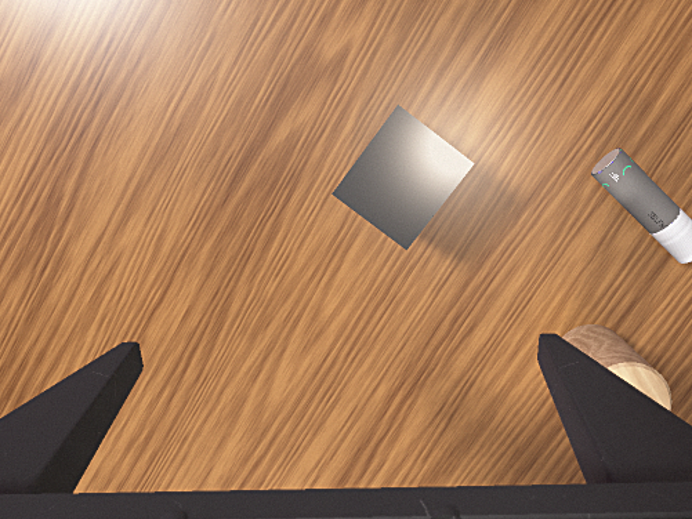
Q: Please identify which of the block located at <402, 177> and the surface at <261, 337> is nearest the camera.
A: The block located at <402, 177>
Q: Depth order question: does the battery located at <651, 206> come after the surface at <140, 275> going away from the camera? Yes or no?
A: No
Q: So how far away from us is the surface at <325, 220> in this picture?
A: About 25.6 cm
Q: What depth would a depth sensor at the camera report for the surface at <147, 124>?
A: About 25.4 cm
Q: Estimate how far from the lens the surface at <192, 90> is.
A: About 25.0 cm
